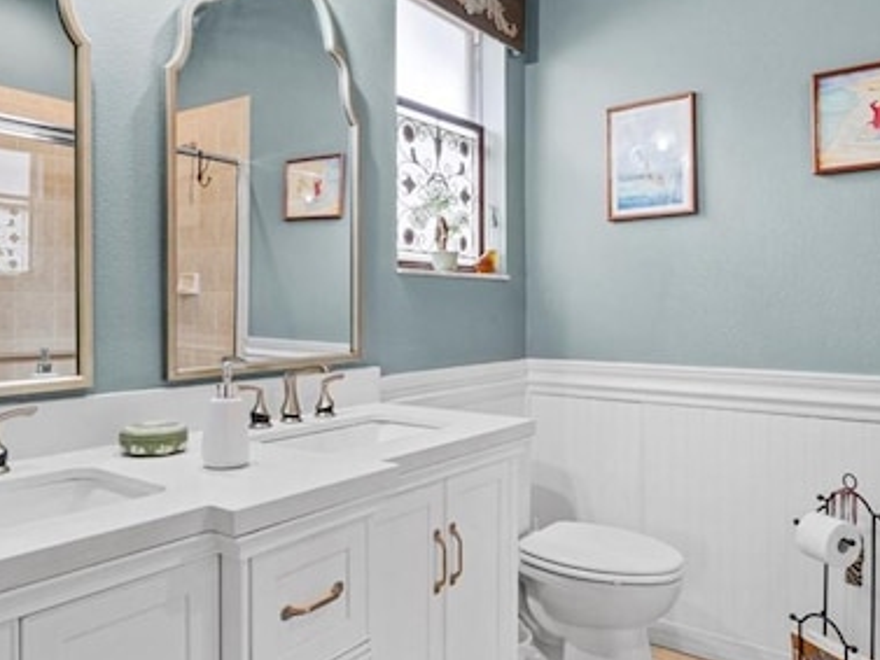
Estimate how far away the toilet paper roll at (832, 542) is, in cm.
200.6
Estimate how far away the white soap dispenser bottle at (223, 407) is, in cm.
129.8
